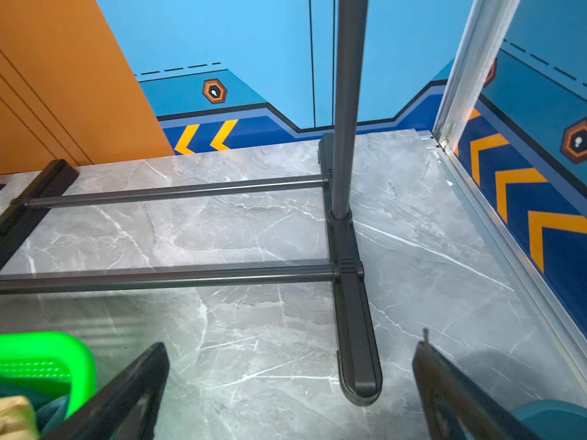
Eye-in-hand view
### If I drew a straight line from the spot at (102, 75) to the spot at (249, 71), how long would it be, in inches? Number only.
10.4

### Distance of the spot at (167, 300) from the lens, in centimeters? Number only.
33.2

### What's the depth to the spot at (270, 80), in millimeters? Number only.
456

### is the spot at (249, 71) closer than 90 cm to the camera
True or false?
True.

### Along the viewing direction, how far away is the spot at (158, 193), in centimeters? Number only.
43.0

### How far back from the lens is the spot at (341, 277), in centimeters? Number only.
28.4

